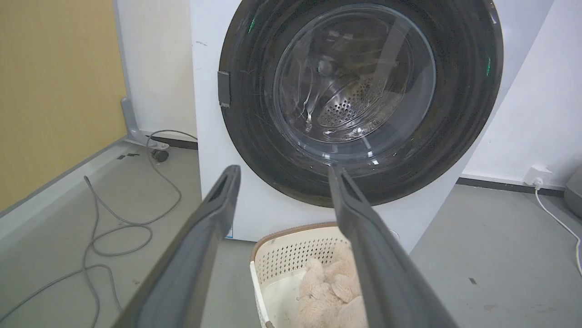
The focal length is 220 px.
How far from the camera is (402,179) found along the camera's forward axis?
0.474m

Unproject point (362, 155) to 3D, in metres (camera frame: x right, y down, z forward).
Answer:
(0.168, -0.009, 0.510)

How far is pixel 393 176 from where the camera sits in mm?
480

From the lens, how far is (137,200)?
77.2cm

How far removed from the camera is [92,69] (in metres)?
0.755

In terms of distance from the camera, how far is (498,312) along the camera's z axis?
1.875ft

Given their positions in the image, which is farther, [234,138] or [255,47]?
[234,138]

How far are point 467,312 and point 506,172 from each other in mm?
878

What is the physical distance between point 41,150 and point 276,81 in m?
0.758

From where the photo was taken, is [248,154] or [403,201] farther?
[403,201]

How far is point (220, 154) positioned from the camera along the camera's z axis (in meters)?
0.501

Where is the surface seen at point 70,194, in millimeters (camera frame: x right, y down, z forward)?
(-767, 121, 748)

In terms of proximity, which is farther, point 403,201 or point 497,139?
point 497,139

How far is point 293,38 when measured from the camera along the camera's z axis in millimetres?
390

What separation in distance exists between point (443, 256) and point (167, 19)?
1.313 m

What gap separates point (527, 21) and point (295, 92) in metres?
0.421

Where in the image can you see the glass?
[354, 86]

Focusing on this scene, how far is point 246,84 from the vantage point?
1.294ft
